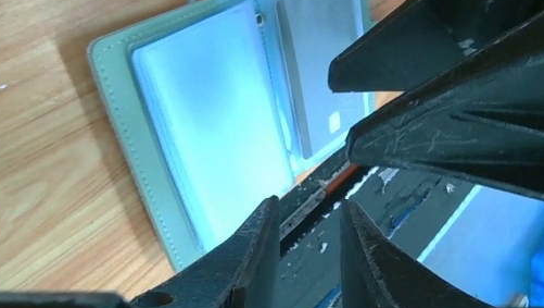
In terms of distance from the camera, does the spot at x=522, y=72 exceed the holder @ x=214, y=106? (Y/N)
N
If I'm looking through this camera, how far away is the grey card @ x=320, y=50? Reply in plain English.
The scene depth at the grey card @ x=320, y=50 is 0.236 m.
Of the spot at x=239, y=208 and the spot at x=421, y=258, is the latter farther from the camera? (Y/N)
Y
nearer the camera? the spot at x=162, y=276 or the spot at x=41, y=123
Reply in plain English.
Looking at the spot at x=162, y=276 and the spot at x=41, y=123, the camera sits closer to the spot at x=41, y=123.
